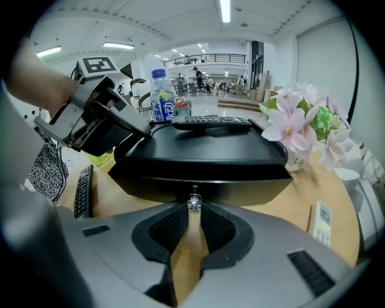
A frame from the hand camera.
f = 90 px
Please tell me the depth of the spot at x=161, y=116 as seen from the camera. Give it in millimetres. 254 millimetres
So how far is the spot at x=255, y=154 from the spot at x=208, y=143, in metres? 0.061 metres
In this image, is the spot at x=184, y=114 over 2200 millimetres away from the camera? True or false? False
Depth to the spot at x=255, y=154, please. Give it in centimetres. 10.0 centimetres
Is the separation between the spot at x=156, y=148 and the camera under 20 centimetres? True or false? True
